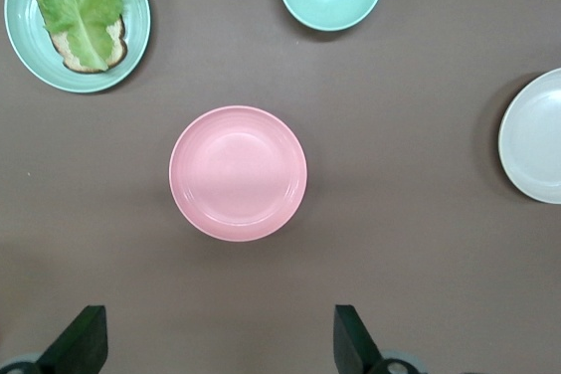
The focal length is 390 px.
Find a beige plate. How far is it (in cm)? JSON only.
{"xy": [533, 136], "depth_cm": 55.6}
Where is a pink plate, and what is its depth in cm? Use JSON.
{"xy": [238, 175], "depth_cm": 57.7}
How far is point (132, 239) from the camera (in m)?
0.599
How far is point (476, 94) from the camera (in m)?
0.557
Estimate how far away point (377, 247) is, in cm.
59.5
